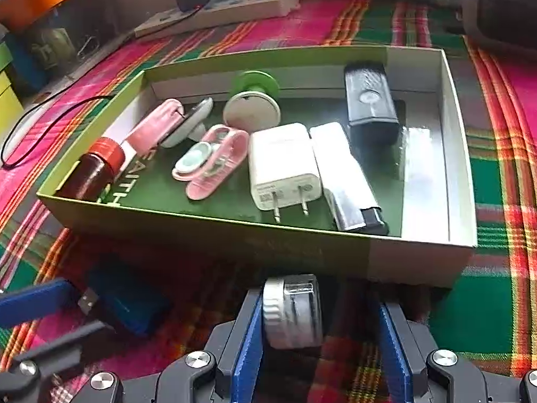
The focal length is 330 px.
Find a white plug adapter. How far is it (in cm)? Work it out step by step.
Position in the image: (282, 162)
Edge pixels: (250, 180), (317, 164)
Span in the image = √((317 − 250)² + (180 − 164)²) = 69 px
Actual span ≈ 3.2 cm
Depth = focal length × actual span / span in the image = 330 × 3.2 / 69 = 15.3 cm
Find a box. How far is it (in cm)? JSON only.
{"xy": [430, 247], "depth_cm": 10.6}
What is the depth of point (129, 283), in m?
0.134
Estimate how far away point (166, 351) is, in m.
0.126
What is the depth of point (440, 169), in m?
0.167
